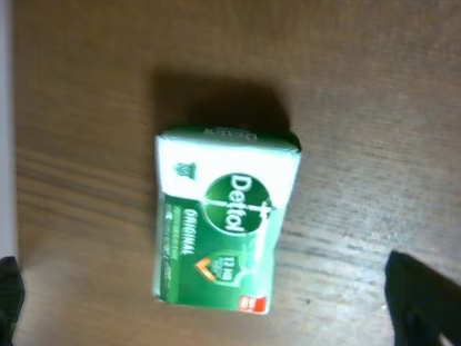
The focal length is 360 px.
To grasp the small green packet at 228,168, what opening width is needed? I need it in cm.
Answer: Around 5.2 cm across.
